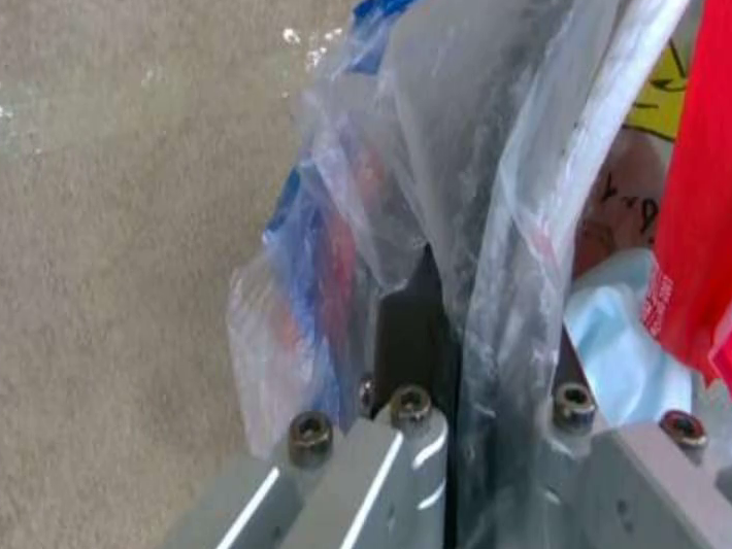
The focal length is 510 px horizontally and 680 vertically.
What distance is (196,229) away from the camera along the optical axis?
0.417 metres

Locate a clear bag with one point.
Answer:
(497, 123)

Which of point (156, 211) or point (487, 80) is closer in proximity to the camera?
point (487, 80)

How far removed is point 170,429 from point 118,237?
118mm

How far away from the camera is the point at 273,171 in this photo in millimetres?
432

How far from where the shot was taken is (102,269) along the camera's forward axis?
1.314 ft

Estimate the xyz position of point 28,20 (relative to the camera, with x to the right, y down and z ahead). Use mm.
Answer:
(-247, -141, 396)

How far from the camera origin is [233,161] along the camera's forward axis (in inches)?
16.73

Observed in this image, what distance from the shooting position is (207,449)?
16.28 inches

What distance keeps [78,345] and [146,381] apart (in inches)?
2.01

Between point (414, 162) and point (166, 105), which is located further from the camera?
point (166, 105)

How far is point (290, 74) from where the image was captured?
1.431ft

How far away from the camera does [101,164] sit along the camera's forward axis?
15.87 inches

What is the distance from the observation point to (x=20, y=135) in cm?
39.2

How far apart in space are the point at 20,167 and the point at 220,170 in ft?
0.451

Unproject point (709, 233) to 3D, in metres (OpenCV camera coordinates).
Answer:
(0.094, -0.009, 0.130)
